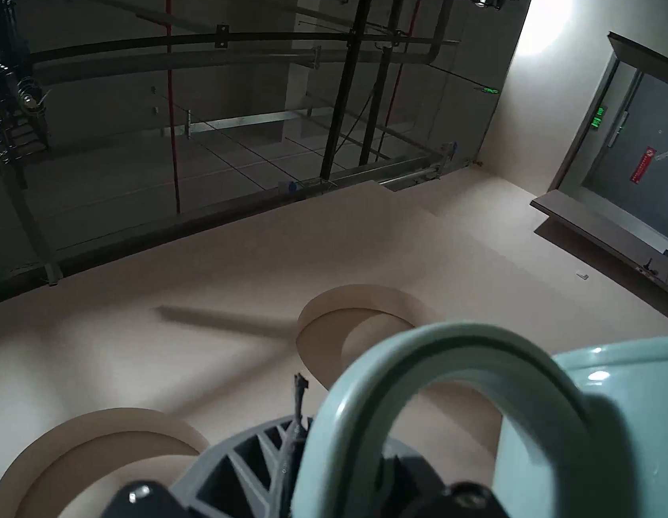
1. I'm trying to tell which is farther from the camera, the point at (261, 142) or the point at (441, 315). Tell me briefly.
Probably the point at (261, 142).
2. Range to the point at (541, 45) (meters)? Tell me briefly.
3.6 metres.
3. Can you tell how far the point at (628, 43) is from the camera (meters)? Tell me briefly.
Roughly 2.3 metres.
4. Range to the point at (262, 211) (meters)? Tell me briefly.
That's 2.5 metres.
